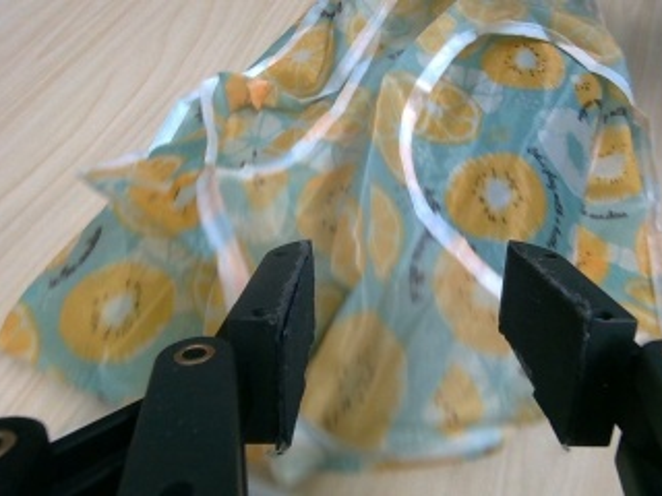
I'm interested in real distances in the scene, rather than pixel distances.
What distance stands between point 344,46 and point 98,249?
17.6cm

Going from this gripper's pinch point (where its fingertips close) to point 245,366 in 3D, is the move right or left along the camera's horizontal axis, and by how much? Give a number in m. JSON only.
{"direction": "left", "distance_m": 0.033}

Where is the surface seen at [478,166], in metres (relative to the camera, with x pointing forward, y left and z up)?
(0.196, -0.066, 0.037)

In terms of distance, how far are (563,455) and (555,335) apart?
0.512 ft

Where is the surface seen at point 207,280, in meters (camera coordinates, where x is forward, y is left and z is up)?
(0.216, 0.057, -0.015)

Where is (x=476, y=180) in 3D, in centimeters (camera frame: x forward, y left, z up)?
(19.1, -6.4, 2.9)

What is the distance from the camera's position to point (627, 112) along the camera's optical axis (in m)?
0.23

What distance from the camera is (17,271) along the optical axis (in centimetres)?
23.3

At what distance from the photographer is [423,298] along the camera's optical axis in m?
0.15

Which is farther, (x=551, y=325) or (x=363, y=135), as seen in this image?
(x=363, y=135)

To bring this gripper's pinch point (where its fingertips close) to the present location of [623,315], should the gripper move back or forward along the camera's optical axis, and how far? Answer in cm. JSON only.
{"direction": "back", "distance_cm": 4.4}

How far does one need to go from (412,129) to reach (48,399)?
0.20 metres

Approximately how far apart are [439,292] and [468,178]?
63mm

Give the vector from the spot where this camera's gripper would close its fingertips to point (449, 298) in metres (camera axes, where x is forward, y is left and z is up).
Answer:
(0.043, -0.022, -0.010)

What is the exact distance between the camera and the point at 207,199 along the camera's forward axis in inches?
8.05

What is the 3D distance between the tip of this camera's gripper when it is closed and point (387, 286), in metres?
0.05

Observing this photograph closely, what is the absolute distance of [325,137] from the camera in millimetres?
220

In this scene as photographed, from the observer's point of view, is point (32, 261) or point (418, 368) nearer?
point (418, 368)

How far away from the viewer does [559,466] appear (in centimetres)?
19.2

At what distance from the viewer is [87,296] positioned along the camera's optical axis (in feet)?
0.68

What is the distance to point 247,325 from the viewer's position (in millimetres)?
72

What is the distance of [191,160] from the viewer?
0.814 feet

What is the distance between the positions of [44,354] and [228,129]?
141 mm

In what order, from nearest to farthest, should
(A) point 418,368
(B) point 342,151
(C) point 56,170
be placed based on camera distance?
(A) point 418,368, (B) point 342,151, (C) point 56,170

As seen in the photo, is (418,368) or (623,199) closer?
(418,368)

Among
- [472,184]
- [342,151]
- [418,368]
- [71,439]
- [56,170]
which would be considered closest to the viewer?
[71,439]

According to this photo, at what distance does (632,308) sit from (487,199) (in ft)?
0.36
